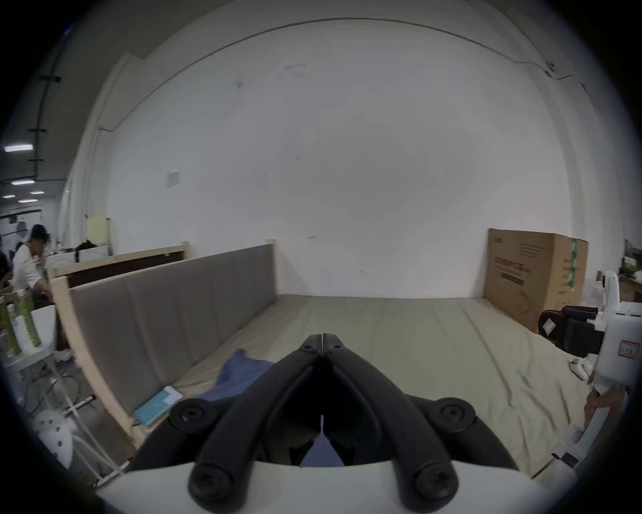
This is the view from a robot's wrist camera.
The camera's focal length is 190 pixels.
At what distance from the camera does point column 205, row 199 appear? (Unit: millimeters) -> 1329 mm.
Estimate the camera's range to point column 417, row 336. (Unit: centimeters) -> 69.2 cm.
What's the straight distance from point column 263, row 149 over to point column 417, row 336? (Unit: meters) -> 1.464 m.
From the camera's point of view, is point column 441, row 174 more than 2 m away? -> No.
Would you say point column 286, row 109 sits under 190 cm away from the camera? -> Yes.
